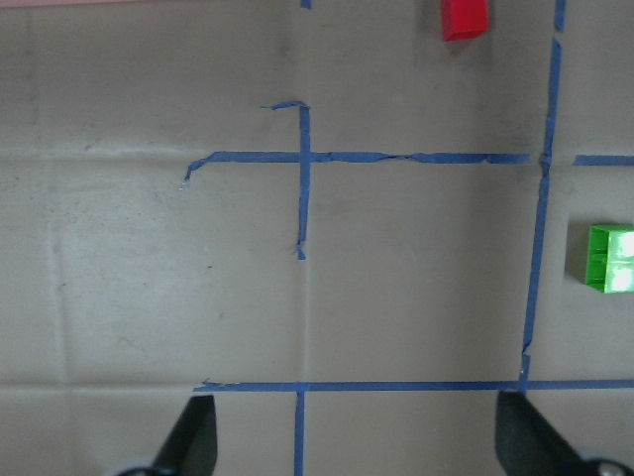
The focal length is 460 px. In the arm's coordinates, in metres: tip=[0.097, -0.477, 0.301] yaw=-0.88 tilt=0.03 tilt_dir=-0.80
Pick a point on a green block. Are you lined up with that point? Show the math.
Green block: pixel (610, 243)
Spot straight below the gripper: (323, 262)
Offset right in the image ≈ 0.273 m
Offset up in the image ≈ 0.017 m
Image right, in the arm's axes = (cos(yaw), sin(yaw)) = (cos(-0.88), sin(-0.88)) = (0.637, -0.771)
Image up, in the arm's axes = (-sin(yaw), cos(yaw)) = (0.771, 0.637)
Move = offset right × image right + offset up × image up = 0.273 × (0.637, -0.771) + 0.017 × (0.771, 0.637) = (0.187, -0.200) m
Target = tip + move = (0.097, -0.477) + (0.187, -0.200) = (0.284, -0.677) m
Length of the move = √(0.187² + (-0.200)²) = 0.274 m
Lined up (within 0.02 m)? 0.274 ≥ 0.02, so no
